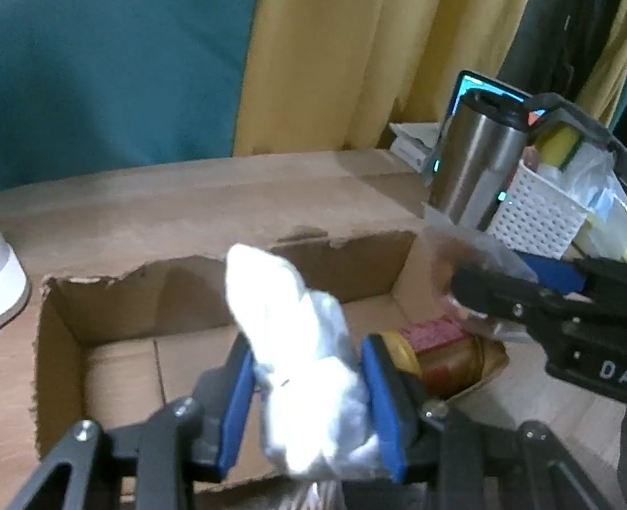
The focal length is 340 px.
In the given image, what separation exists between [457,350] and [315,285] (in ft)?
0.35

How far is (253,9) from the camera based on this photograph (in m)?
0.29

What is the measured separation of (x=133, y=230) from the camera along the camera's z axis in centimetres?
29.7

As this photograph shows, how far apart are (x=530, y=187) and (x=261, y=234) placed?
11.26 inches

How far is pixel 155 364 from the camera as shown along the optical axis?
199 millimetres

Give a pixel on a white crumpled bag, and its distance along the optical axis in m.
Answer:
[304, 361], 0.101 m

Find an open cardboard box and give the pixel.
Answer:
(98, 322)

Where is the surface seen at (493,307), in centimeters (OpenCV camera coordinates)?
(7.8, 2.2, 13.3)

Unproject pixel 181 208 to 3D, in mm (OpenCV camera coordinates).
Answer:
(-137, -48, 335)

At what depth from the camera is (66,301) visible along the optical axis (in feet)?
0.53

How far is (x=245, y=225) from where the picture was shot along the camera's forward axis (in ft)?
1.09

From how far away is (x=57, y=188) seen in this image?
31.8 centimetres

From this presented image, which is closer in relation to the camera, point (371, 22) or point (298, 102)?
point (371, 22)

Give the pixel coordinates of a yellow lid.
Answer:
[401, 352]

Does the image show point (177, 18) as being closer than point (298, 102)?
Yes

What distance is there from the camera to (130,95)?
0.31m

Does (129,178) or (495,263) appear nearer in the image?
(495,263)

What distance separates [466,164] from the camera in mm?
327

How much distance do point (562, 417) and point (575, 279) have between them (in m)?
0.17

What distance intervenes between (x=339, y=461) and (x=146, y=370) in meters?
0.16
